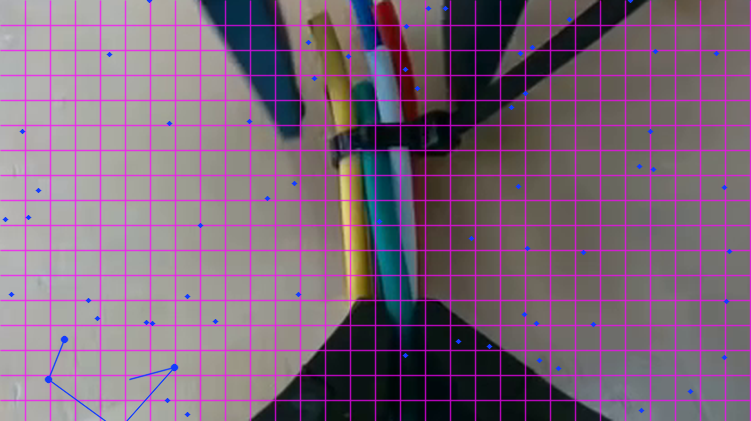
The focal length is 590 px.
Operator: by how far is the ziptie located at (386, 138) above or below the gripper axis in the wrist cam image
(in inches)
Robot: Up by 1.2 inches.
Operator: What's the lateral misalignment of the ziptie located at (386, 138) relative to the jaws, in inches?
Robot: Left by 0.1 inches.
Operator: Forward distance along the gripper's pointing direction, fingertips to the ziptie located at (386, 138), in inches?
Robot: Roughly 0.6 inches.
